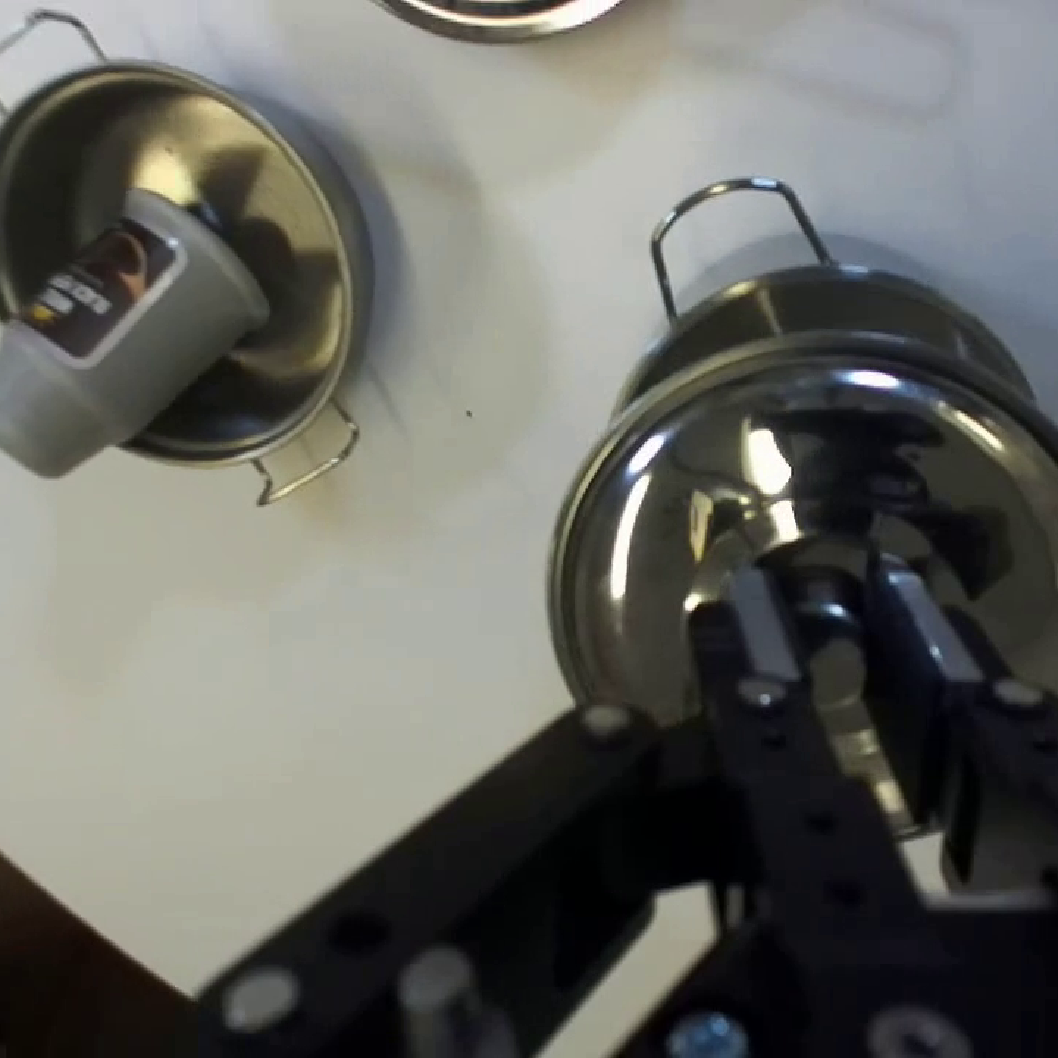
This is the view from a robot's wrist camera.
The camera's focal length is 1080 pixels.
the small grey container-the shiny round lid closer to camera: The shiny round lid
length (the small grey container): 0.073 m
